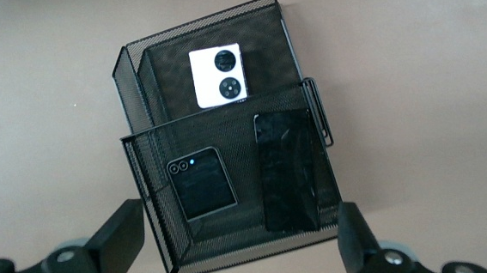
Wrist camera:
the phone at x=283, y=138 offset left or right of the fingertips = 1.4 in to the right
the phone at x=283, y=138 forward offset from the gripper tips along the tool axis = 10.0 in
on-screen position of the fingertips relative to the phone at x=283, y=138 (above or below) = below
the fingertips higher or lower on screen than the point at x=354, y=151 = lower
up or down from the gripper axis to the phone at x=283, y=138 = down
